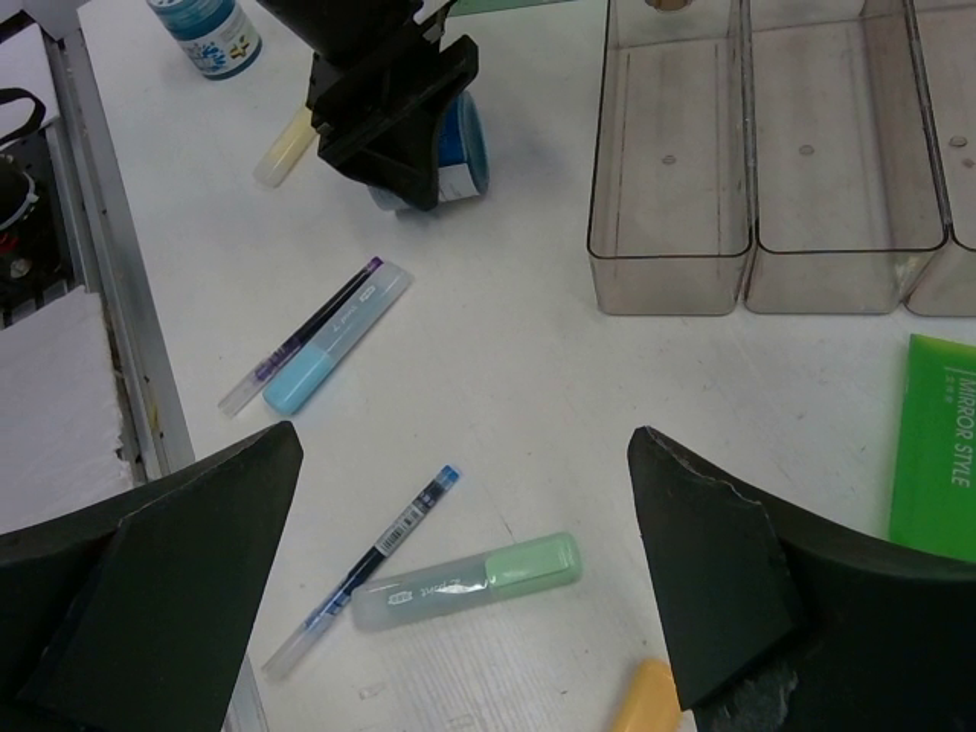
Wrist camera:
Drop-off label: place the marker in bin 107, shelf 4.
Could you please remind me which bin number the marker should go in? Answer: The marker should go in bin 107.
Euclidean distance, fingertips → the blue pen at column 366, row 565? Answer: 19.7 centimeters
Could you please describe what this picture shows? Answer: Pens and highlighter-like markers lie on a white tabletop near clear plastic trays, blue jars and a bright green item, with dark gripper parts at the edges of the view.
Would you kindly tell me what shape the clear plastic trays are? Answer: The clear trays are rectangular.
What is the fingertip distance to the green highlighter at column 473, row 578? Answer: 16.5 centimeters
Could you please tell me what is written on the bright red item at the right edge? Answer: The item at the right edge is actually bright green, and it reads "MIRROR STYLE".
